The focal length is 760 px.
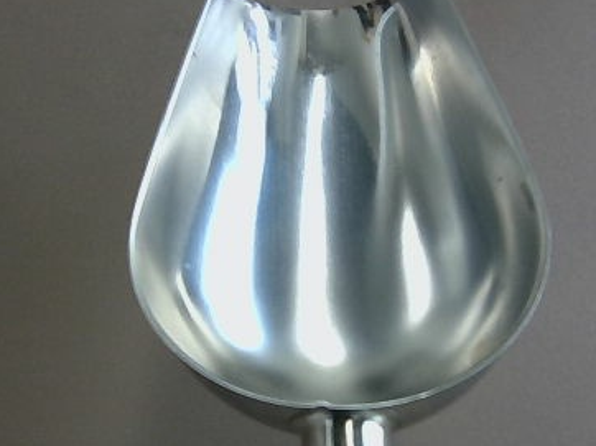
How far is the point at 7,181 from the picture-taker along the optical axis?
0.953ft

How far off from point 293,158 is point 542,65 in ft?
0.61

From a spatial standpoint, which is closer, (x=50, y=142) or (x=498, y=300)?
(x=498, y=300)

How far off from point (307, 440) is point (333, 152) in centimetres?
6.8

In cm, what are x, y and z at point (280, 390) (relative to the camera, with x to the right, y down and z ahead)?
(-0.4, 3.5, 15.6)

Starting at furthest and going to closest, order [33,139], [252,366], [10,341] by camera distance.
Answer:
1. [33,139]
2. [10,341]
3. [252,366]

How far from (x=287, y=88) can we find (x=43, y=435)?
0.527 feet

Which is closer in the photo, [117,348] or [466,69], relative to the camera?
[466,69]

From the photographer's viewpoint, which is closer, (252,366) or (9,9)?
(252,366)

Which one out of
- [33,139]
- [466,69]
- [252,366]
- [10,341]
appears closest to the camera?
[252,366]

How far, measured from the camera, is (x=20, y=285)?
280 mm

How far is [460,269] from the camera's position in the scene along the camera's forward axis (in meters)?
0.17

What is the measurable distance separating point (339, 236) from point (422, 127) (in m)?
0.03

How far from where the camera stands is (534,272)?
0.549 feet

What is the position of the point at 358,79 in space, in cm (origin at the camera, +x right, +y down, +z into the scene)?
(1.5, -3.5, 18.8)

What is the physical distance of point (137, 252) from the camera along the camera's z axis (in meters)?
0.17

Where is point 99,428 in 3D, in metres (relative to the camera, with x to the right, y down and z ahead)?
(-0.071, 0.074, 0.269)

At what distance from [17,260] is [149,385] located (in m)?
0.07

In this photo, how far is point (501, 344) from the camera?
0.16m

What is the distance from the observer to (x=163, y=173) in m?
0.18

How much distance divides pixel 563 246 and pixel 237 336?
0.18 m

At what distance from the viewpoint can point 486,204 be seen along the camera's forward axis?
17.3 cm

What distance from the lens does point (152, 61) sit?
30.8cm
